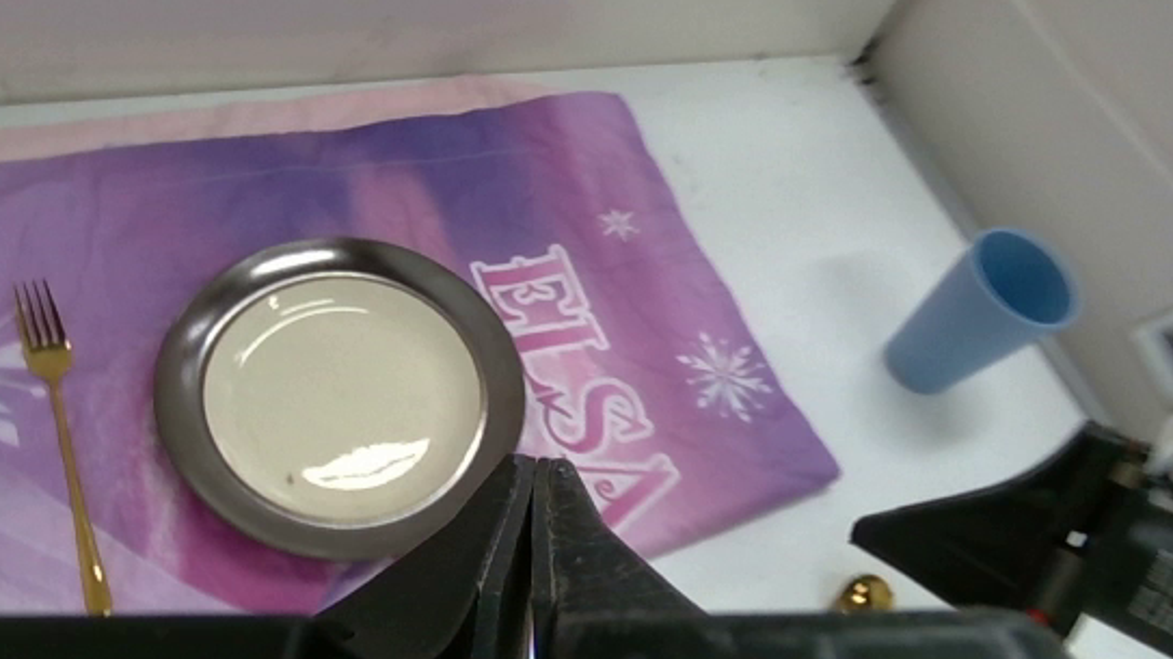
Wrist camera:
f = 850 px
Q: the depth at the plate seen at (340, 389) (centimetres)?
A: 54 cm
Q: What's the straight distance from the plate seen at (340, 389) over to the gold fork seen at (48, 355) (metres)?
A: 0.17 m
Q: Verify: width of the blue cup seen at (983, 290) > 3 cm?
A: yes
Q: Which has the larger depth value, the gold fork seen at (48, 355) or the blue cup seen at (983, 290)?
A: the blue cup
